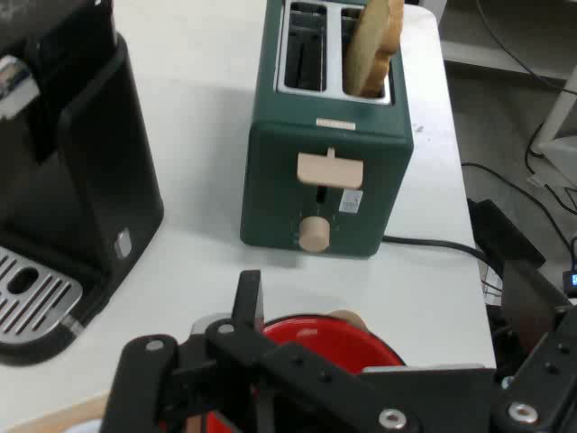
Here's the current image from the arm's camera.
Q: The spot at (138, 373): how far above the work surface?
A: 31.5 cm
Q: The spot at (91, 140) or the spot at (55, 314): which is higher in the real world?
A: the spot at (91, 140)
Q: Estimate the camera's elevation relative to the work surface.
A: 42.9 cm
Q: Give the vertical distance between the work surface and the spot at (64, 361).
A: 0.0 cm
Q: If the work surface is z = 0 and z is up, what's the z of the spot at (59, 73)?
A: 21.5 cm
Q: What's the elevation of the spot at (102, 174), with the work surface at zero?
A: 12.6 cm
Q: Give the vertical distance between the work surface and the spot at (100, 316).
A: 0.0 cm
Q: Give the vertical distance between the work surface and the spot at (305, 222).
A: 5.9 cm
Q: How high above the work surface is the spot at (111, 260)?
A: 4.3 cm
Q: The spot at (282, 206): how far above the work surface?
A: 7.2 cm
